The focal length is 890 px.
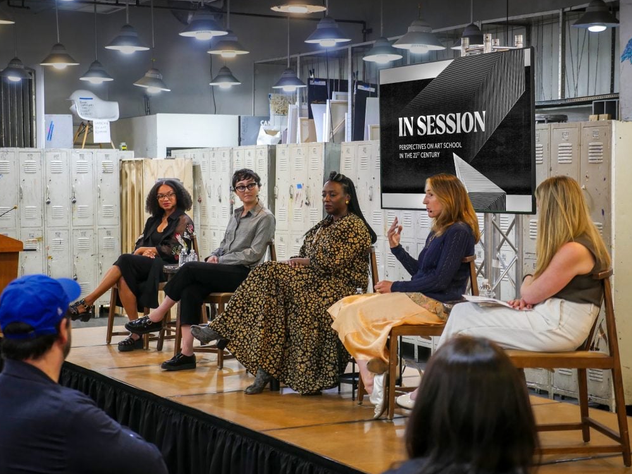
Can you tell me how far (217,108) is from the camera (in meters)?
15.3

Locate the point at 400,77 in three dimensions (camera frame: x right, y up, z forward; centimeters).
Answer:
(47, 89, 494)

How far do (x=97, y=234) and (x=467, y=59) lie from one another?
587 cm

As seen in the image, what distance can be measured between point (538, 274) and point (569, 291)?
13 centimetres

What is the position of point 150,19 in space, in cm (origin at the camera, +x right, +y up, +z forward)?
(-273, 360, 1468)

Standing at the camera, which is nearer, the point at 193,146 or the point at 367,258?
the point at 367,258

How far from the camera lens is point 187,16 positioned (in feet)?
48.3

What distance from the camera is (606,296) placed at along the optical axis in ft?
11.1

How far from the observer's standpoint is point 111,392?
4.92 metres

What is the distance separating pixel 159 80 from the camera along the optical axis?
39.4ft

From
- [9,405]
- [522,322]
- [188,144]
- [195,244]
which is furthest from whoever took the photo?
[188,144]

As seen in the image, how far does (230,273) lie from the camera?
528 cm

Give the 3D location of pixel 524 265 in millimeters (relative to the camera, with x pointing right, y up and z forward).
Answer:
(1301, -180, 5554)

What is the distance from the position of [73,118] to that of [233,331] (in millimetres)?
10192

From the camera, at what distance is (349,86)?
9755mm

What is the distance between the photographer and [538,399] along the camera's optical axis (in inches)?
179

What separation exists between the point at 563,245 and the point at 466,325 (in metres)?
0.50

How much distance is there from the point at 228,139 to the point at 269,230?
8439 millimetres

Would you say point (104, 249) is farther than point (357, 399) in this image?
Yes

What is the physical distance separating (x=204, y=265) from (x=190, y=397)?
3.22 feet

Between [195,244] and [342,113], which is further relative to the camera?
[342,113]

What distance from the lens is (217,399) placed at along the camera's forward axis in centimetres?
446

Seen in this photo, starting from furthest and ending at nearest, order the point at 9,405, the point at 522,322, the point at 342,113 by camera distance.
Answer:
the point at 342,113 > the point at 522,322 > the point at 9,405
